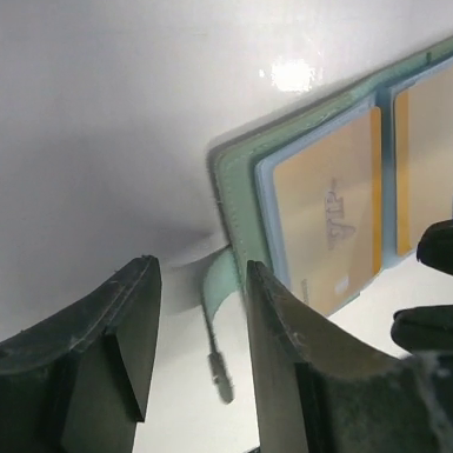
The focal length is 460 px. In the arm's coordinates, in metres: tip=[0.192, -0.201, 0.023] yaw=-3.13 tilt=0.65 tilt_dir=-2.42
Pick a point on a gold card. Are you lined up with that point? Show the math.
Gold card: at (328, 186)
Going straight down, the gripper lands at: (179, 243)
Offset right in the picture ~ 0.060 m
Offset up in the picture ~ 0.011 m
Picture right, in the arm's axes = (cos(yaw), sin(yaw)) = (cos(-3.13), sin(-3.13)) = (-1.000, -0.012)
Picture up, in the arm's axes = (-sin(yaw), cos(yaw)) = (0.012, -1.000)
Move = offset right * picture right + offset up * picture up = 0.060 * (-1.000, -0.012) + 0.011 * (0.012, -1.000) = (-0.060, -0.012) m
New position = tip + move = (0.192, -0.201) + (-0.060, -0.012) = (0.132, -0.213) m
Distance to move = sqrt((-0.060)**2 + (-0.012)**2) = 0.061 m
Lined up (within 0.02 m)? 0.061 >= 0.02, so no
